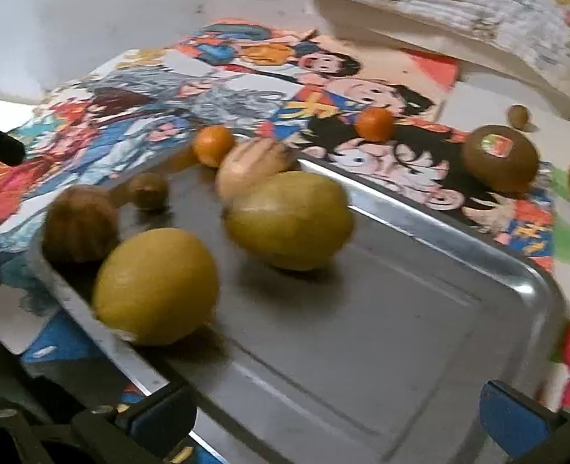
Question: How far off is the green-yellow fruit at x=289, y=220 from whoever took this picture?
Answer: approx. 229 millimetres

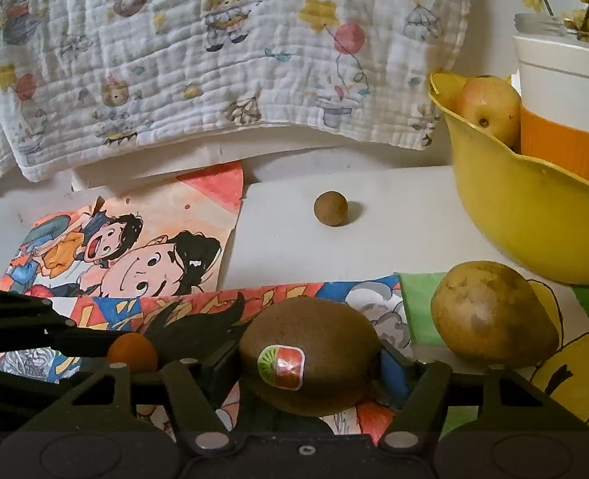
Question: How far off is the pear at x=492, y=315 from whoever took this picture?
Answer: approx. 119 millimetres

